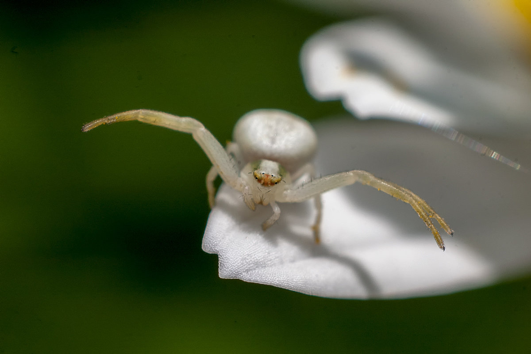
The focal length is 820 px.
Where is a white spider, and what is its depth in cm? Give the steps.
Location: (273, 162)
Endpoints: (85, 125), (451, 231)
Size in pixels = √((451 - 85)² + (231 - 125)²) = 381 px
True size ≈ 2.0 cm
Depth = focal length × true size / size in pixels = 820 × 2.0 / 381 = 4.3 cm
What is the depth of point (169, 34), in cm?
4.8
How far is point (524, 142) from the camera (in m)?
0.042
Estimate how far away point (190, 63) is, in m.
0.047
